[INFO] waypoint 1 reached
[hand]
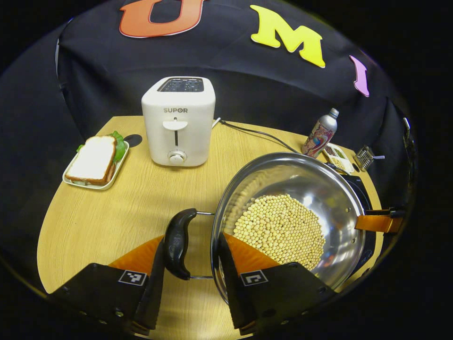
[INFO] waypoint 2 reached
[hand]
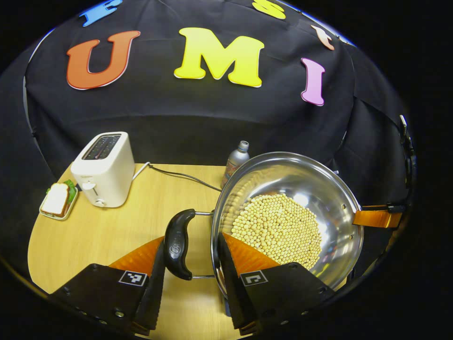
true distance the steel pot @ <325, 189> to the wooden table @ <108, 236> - 476 millimeters
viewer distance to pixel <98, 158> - 256 millimeters
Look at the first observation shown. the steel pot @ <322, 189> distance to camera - 235 millimeters
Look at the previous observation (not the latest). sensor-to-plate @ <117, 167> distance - 235 millimeters
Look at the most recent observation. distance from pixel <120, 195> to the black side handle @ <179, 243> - 308 millimeters
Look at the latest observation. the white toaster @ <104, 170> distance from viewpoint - 245 millimeters
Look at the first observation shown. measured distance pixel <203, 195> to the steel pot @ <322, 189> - 217 millimeters
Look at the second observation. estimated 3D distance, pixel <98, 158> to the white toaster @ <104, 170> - 49 millimeters
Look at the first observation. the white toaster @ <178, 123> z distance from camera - 205 millimeters
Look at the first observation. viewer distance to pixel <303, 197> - 248 millimeters
